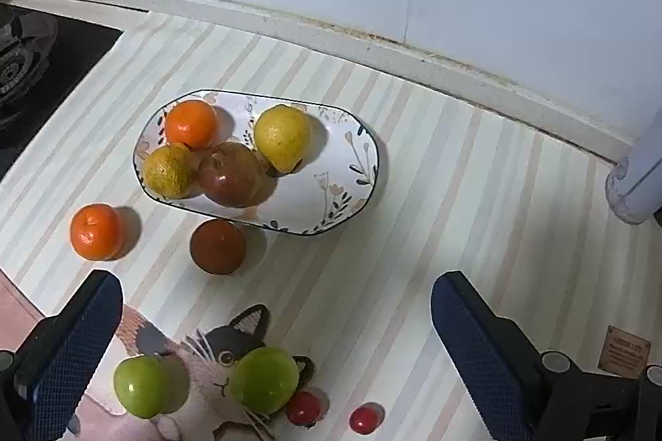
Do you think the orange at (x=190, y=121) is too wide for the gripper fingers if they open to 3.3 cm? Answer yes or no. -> Yes.
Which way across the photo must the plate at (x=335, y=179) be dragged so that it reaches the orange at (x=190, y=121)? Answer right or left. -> Left.
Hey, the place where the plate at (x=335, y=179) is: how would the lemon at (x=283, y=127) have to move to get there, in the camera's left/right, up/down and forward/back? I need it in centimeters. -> Right by 5.5 cm / down by 5.2 cm / forward by 2.5 cm.
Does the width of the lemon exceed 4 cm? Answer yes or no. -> Yes.
